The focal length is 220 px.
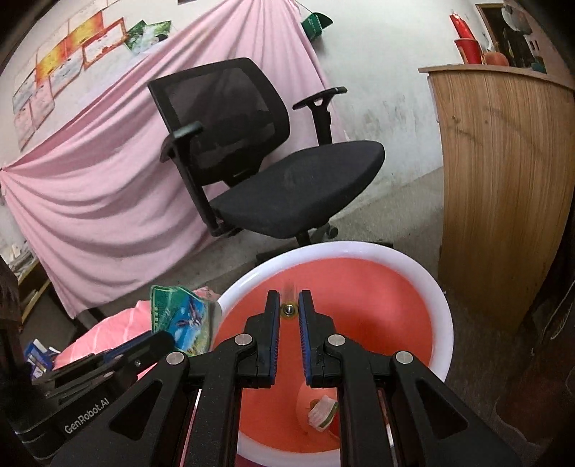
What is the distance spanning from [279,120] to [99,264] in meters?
1.092

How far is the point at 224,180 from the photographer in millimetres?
746

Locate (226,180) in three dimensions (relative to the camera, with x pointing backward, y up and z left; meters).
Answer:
(-0.750, 0.211, 0.211)

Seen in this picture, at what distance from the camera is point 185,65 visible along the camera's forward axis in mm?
655

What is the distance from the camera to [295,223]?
1.278ft

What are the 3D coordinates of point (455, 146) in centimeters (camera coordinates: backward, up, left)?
(-38.5, 22.9, -41.8)

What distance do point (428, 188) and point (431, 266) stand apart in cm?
71.8

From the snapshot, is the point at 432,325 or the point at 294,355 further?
the point at 294,355

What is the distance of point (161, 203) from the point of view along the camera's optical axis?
86.0 cm

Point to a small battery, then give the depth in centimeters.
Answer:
(289, 308), 11.6 centimeters

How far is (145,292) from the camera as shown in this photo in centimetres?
105.5

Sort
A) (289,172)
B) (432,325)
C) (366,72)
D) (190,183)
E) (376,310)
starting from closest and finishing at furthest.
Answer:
(432,325) → (376,310) → (190,183) → (289,172) → (366,72)

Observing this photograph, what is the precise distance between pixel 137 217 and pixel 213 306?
922mm

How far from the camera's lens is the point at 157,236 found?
0.892 m

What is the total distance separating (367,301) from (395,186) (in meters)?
1.260

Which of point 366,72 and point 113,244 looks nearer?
point 113,244

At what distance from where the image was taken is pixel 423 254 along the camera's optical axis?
814mm

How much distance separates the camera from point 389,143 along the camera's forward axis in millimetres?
1144
